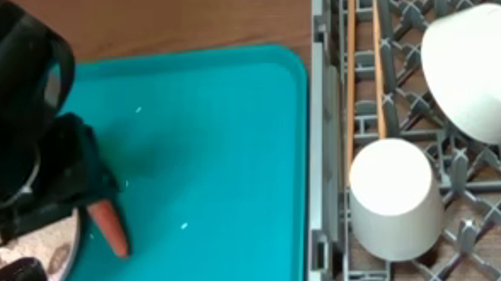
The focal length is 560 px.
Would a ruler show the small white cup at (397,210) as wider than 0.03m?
Yes.
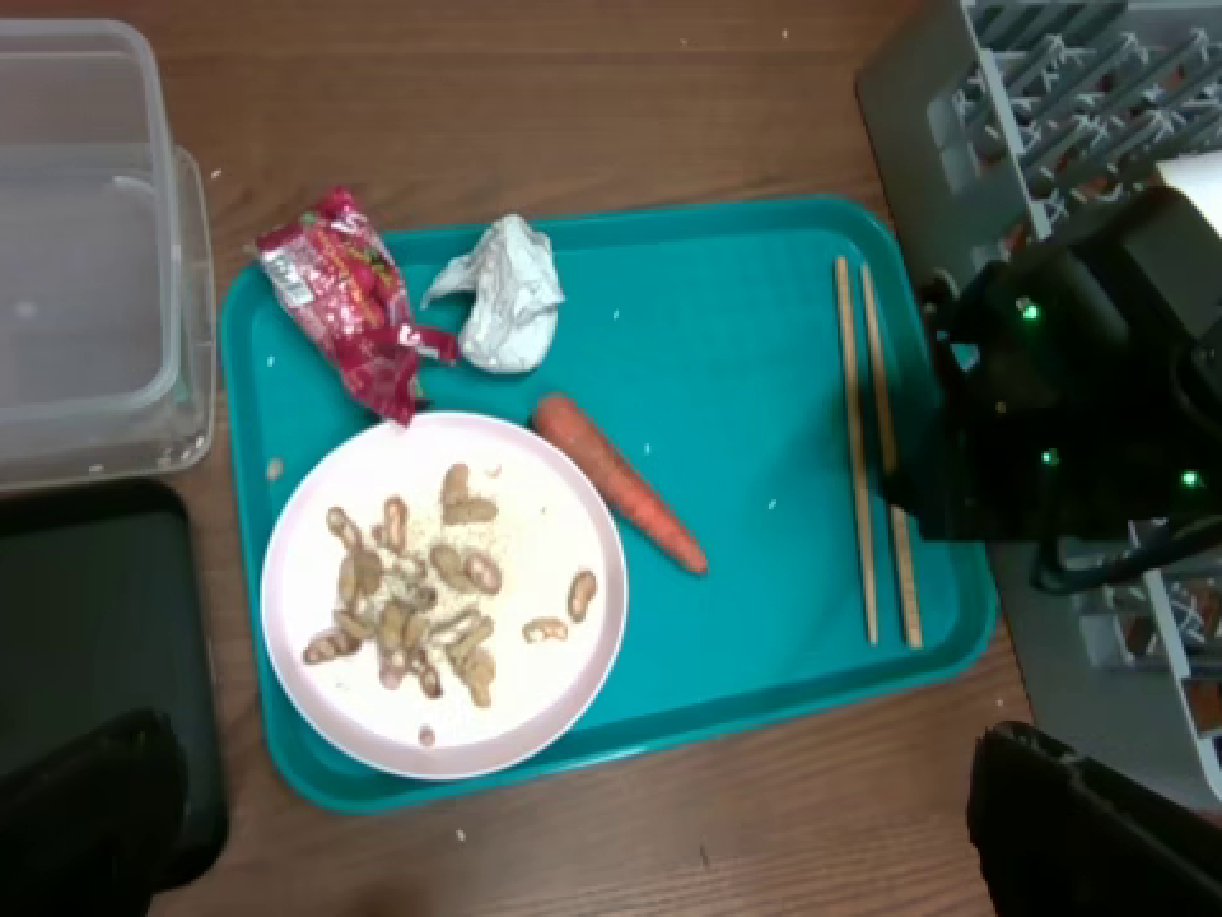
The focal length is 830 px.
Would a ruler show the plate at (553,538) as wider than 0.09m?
Yes.
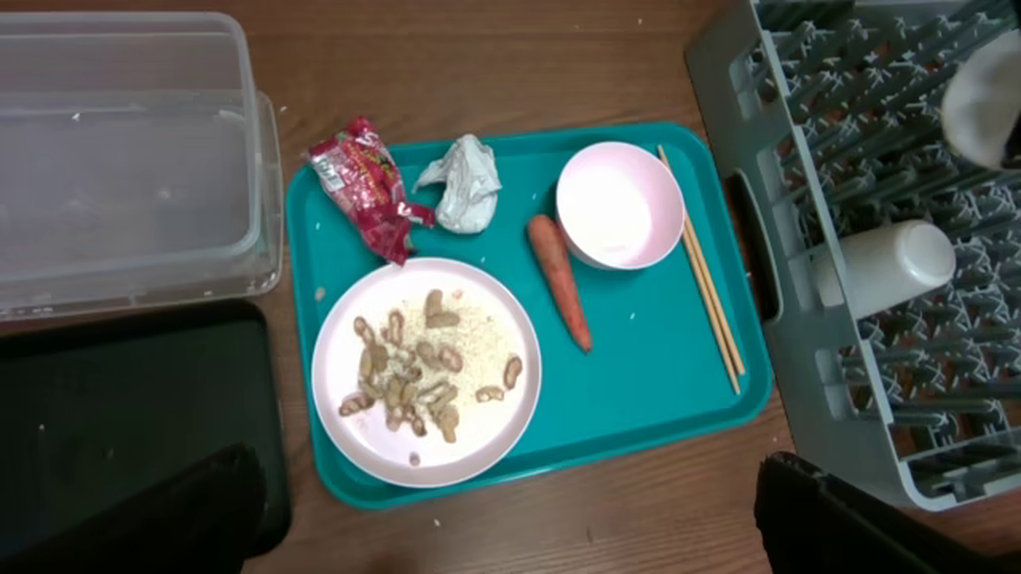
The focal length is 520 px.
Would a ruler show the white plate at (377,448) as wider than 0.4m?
No.
